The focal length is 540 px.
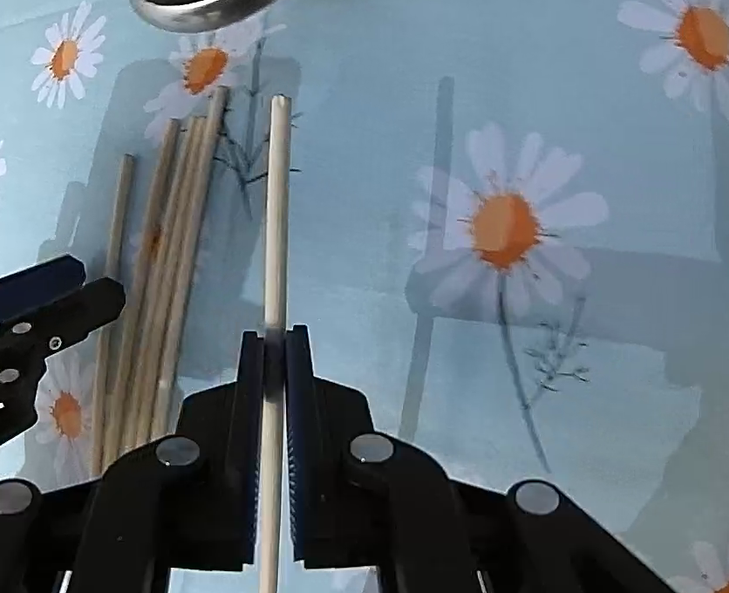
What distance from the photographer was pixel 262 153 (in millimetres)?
190

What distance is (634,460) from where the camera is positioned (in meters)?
0.149

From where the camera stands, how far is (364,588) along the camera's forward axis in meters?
0.179

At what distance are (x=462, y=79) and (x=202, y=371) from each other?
0.467 ft

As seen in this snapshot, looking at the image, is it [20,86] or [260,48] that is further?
[20,86]

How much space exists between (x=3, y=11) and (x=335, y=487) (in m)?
0.350

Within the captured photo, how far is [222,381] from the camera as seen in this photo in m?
0.196

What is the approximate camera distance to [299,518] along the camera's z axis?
0.248 ft

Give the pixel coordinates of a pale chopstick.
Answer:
[275,203]

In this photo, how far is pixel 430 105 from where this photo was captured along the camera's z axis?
169 mm

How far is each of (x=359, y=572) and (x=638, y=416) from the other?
0.109 meters

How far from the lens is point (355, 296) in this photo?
179mm

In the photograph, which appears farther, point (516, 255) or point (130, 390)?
point (130, 390)

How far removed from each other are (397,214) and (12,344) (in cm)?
13.4

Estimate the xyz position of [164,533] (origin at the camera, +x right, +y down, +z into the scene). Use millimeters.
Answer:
(-26, 34, 66)

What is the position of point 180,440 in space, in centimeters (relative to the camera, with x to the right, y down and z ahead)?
(-2.8, 2.4, 8.1)

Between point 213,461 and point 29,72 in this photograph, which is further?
point 29,72

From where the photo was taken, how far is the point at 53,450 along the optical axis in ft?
0.758
